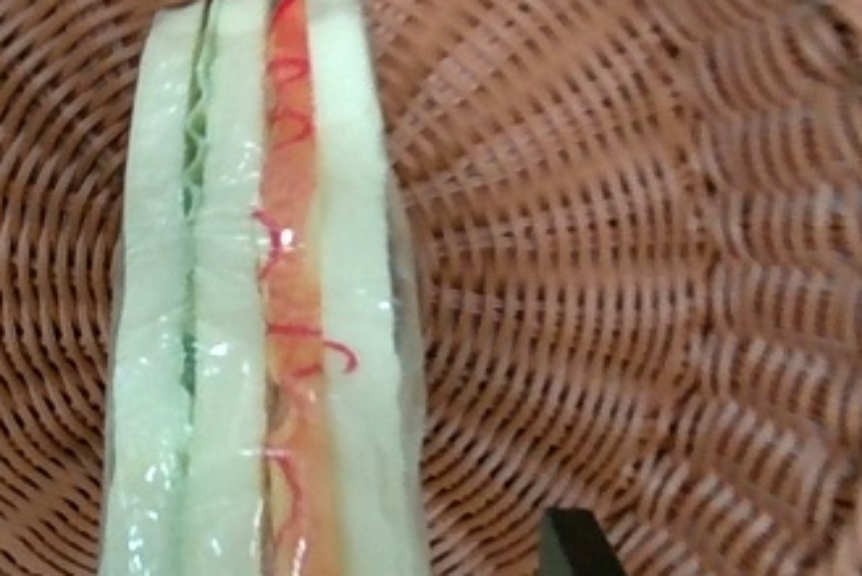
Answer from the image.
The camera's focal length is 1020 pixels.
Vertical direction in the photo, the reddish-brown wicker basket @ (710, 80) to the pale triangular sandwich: down.
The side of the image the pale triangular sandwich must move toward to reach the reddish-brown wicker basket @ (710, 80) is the right.
